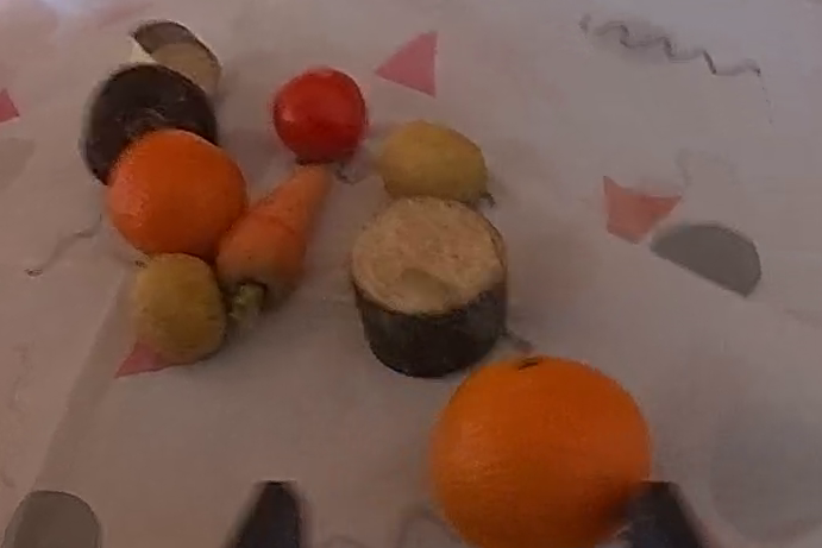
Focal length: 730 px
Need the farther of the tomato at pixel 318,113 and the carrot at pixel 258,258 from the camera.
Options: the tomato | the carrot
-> the tomato
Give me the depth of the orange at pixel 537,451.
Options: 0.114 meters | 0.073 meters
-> 0.114 meters
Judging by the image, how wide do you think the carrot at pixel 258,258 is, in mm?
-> 20 millimeters
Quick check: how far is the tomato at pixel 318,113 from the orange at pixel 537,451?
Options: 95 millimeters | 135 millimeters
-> 135 millimeters
